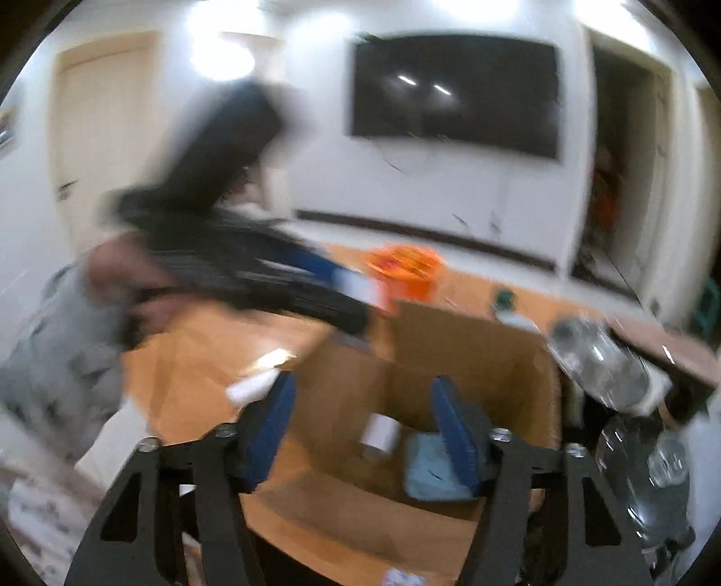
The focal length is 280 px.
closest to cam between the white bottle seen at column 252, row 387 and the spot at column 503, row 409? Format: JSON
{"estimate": "spot at column 503, row 409"}

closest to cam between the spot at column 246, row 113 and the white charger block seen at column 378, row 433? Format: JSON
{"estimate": "spot at column 246, row 113"}

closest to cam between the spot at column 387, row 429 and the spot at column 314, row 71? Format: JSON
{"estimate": "spot at column 387, row 429"}

